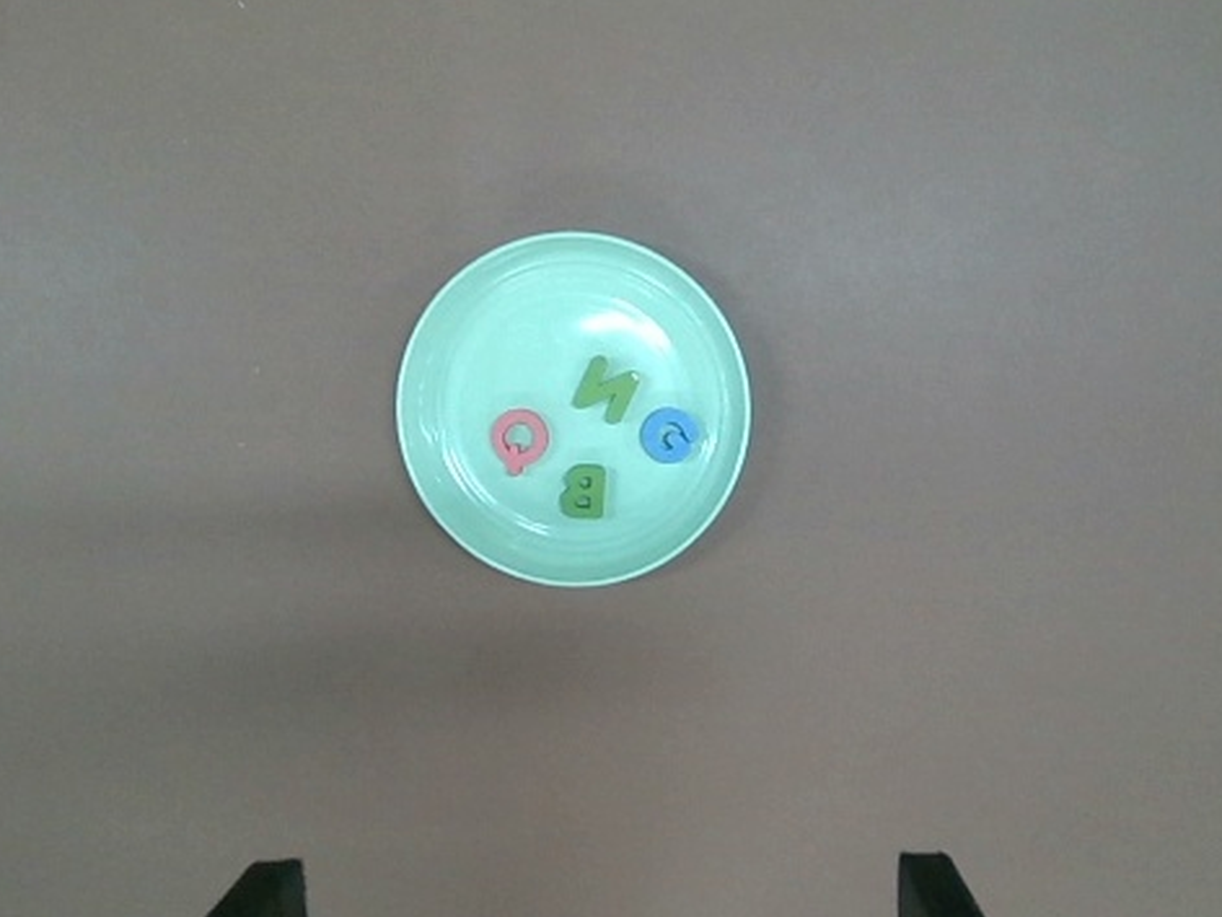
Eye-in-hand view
Operator: Width of the mint green plate please.
Robot: About 198 millimeters
